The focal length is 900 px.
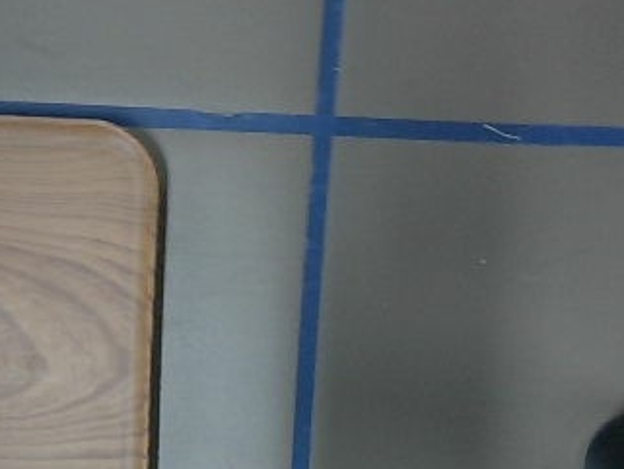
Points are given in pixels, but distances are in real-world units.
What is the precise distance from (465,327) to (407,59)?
0.142m

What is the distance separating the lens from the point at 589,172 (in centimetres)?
47.6

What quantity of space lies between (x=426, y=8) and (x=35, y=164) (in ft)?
0.695

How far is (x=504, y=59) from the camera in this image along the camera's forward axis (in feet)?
1.536

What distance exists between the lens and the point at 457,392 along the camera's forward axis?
0.485 m

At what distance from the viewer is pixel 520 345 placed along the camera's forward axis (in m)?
0.484

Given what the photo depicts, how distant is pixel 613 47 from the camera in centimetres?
47.0

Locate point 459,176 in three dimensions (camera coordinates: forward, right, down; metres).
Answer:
(0.473, 0.076, -0.030)

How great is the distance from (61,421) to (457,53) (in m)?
0.282

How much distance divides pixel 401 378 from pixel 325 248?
0.268ft

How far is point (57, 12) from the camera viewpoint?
1.498 feet

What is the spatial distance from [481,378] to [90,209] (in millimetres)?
225

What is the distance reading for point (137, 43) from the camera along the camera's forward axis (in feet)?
1.509

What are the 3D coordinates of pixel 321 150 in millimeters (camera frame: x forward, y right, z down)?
(469, 5, -42)

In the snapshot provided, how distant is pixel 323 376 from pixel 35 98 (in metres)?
0.207

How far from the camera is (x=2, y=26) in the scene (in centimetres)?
45.6

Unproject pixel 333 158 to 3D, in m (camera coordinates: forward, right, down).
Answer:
(0.469, 0.011, -0.038)

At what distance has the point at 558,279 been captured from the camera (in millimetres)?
481
